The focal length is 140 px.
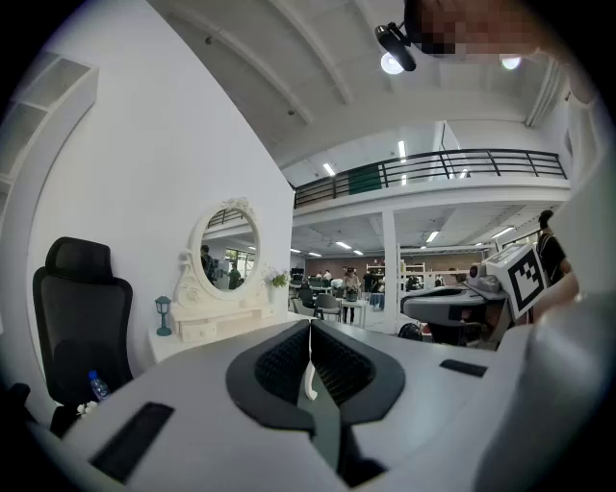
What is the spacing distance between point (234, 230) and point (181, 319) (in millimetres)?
677

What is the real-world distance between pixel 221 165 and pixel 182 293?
875 mm

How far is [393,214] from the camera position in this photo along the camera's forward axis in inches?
112.80

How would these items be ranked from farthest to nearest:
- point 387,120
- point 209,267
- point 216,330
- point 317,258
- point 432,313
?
point 317,258
point 387,120
point 209,267
point 216,330
point 432,313

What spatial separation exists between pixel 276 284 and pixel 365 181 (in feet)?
11.571

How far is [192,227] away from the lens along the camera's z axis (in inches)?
27.55

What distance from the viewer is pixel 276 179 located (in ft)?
4.739

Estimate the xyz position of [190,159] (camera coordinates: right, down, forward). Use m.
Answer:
(-0.746, -0.551, 0.680)

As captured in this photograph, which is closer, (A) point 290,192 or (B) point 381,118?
(A) point 290,192

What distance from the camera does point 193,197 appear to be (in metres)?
0.707

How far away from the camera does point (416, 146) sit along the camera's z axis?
3341 millimetres

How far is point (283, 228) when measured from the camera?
58.32 inches

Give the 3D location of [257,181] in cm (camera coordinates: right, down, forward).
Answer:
(-45.1, -57.8, 118.4)

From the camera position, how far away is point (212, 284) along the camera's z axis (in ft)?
2.547

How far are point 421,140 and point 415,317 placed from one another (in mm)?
5509

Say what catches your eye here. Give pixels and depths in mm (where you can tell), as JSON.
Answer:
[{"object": "oval mirror", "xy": [229, 251]}, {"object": "table", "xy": [207, 326], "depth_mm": 633}]

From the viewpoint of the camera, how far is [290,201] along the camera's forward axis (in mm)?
1640

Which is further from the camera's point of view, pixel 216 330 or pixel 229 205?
pixel 229 205
